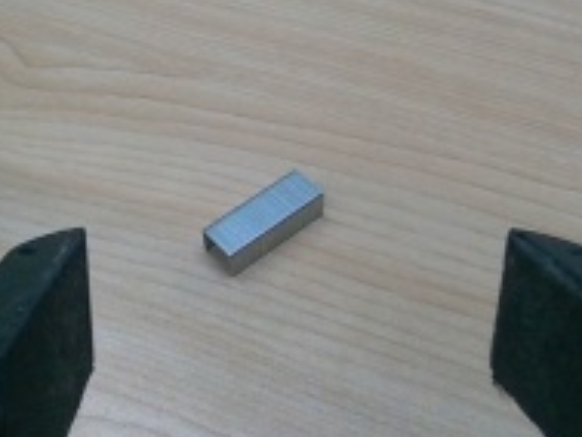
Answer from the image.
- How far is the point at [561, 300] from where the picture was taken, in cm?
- I'd estimate 8.6 cm.
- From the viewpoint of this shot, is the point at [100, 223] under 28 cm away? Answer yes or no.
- Yes
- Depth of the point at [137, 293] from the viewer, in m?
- It's 0.183 m away.
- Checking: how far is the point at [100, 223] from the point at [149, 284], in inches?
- About 1.1 in apart.
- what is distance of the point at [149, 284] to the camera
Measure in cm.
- Maybe 18.5 cm.
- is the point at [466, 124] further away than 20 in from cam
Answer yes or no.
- No
